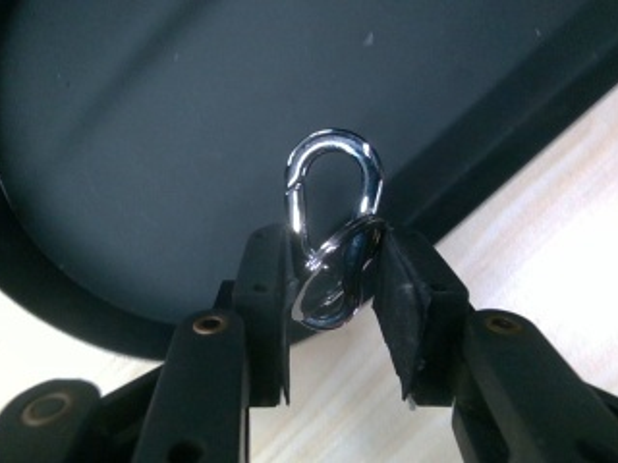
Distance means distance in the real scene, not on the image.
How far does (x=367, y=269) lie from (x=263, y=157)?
0.184 ft

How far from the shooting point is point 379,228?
0.102 metres

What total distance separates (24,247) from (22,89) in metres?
0.053

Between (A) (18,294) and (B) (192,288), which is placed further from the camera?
(B) (192,288)

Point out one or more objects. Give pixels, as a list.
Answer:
- ring (333, 226)

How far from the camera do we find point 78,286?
14.3cm

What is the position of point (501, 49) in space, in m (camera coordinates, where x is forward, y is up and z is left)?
(0.143, 0.061, -0.064)

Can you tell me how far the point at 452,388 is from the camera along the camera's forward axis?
0.261 feet

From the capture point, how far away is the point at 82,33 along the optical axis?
0.133m

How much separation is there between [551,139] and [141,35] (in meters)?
0.131

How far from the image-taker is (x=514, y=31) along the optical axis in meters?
0.142

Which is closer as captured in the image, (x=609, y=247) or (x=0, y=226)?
(x=0, y=226)

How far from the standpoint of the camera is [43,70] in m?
0.134

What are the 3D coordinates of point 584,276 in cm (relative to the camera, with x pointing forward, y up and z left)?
(15.8, -1.7, -10.1)

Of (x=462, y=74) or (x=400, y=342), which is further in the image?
(x=462, y=74)

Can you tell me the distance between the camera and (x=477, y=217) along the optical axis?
152mm

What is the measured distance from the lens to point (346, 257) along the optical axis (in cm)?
10.3

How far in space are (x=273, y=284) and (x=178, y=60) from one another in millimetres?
96
